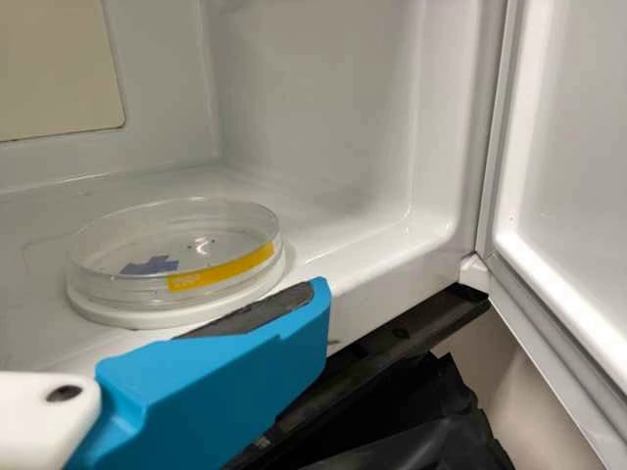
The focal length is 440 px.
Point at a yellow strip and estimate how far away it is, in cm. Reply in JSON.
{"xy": [183, 281], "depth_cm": 16.4}
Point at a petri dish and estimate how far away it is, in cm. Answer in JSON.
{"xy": [174, 261], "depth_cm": 21.1}
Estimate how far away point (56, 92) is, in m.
0.32
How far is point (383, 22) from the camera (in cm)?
24.8
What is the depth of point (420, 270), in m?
0.23
